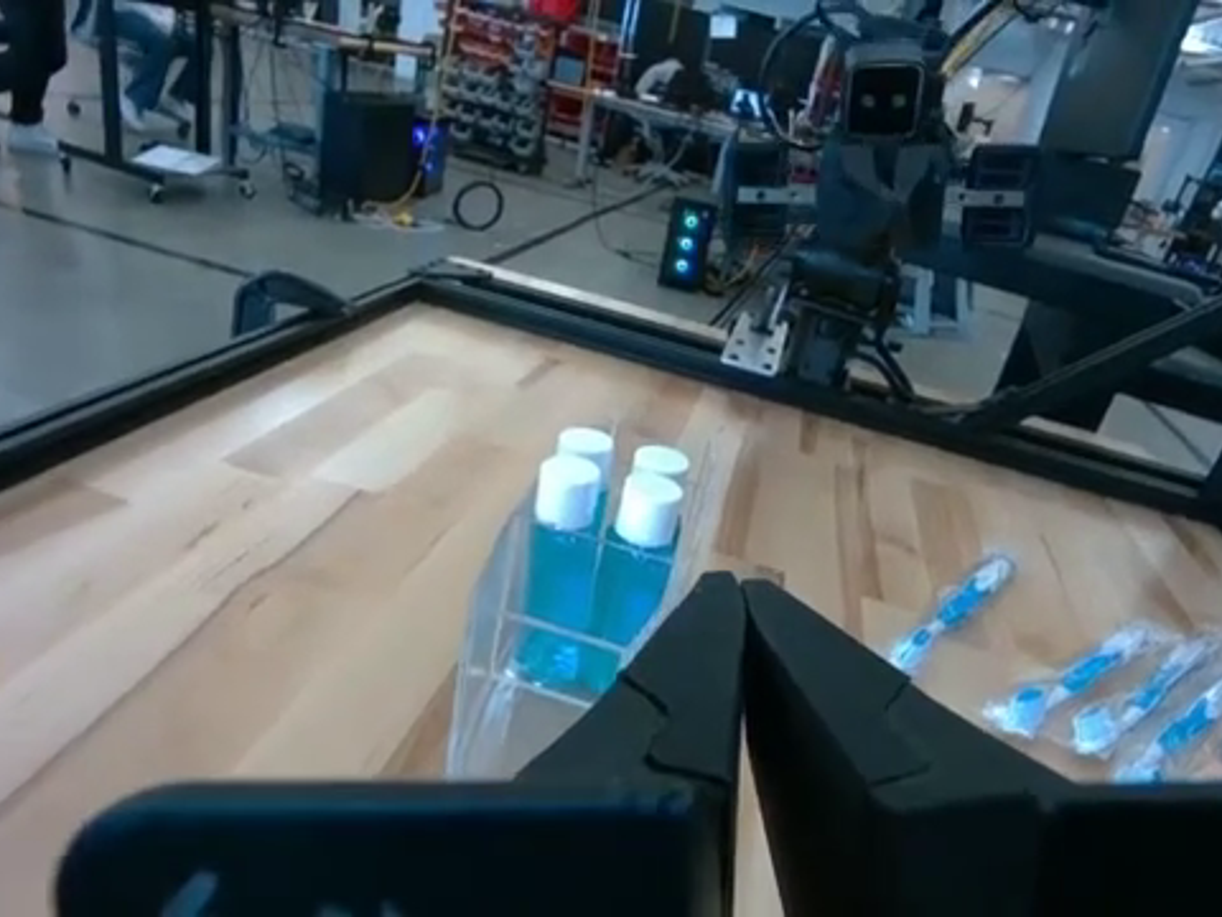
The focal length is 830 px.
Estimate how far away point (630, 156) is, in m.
3.771
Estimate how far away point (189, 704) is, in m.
0.259
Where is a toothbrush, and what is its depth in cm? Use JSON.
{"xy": [976, 589], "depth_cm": 45.3}
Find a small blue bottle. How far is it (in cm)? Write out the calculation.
Pixel: (563, 546)
Endpoints: (547, 688), (576, 456)
Size in pixels = √((576 - 547)² + (688 - 456)²) = 234 px
Real size ≈ 8.7 cm
Distance from the camera = focal length × real size / size in pixels = 830 × 8.7 / 234 = 30.9 cm
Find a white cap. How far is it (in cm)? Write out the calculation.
Pixel: (568, 475)
Endpoints: (567, 457), (567, 528)
Size in pixels = 528 - 457 = 71 px
Real size ≈ 2.5 cm
Distance from the camera = focal length × real size / size in pixels = 830 × 2.5 / 71 = 29.2 cm
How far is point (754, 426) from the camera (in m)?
0.607
